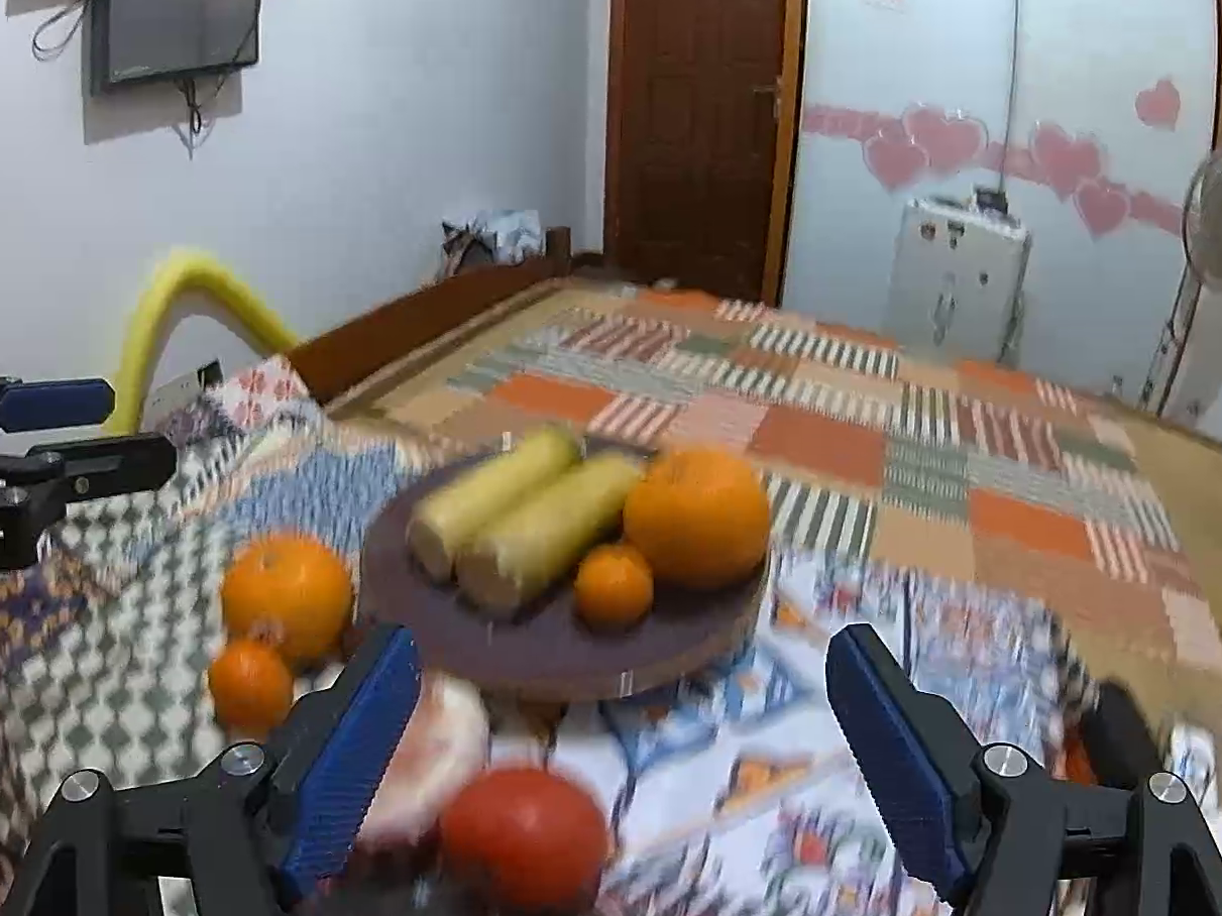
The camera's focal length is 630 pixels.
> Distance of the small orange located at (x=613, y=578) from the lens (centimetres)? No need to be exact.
Depth: 26 cm.
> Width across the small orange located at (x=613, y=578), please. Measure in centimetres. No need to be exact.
3 cm wide.
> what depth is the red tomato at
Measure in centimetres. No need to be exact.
Depth: 15 cm.
